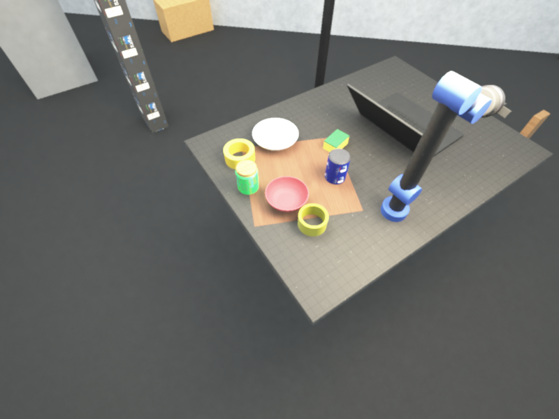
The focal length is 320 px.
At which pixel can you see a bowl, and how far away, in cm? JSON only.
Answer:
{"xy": [275, 134], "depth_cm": 127.0}

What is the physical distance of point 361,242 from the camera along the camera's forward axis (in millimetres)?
993

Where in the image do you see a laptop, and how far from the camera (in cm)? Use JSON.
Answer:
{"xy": [395, 123], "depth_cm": 110.5}

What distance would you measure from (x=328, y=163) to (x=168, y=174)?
4.477ft

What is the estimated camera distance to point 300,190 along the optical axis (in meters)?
1.09

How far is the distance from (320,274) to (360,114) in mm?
760

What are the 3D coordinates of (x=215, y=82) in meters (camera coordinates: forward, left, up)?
(2.708, 0.542, 1.080)

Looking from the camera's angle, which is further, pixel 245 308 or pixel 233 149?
pixel 245 308

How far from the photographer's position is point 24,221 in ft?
6.16

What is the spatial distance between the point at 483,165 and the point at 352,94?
0.55 metres

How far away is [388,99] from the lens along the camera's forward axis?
139.7cm

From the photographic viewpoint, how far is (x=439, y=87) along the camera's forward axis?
68.9 cm

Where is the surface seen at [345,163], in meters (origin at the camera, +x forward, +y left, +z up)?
(1.041, -0.215, 0.151)

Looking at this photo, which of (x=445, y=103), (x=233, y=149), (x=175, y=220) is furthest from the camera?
(x=175, y=220)

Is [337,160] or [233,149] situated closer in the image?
[337,160]

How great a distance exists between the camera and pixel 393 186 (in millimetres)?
957

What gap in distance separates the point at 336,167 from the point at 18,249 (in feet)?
5.96

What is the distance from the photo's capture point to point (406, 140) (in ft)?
3.86

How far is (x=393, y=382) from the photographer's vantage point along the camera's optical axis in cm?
140.9
